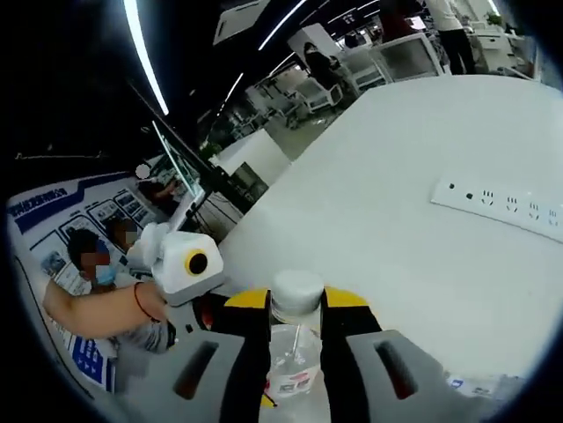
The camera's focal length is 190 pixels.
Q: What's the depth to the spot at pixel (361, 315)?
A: Roughly 7.2cm
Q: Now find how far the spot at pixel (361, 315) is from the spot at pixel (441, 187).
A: Roughly 23.6cm
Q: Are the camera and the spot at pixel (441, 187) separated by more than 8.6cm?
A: Yep
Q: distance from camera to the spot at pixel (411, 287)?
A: Roughly 15.5cm
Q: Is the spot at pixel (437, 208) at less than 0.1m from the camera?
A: Nope
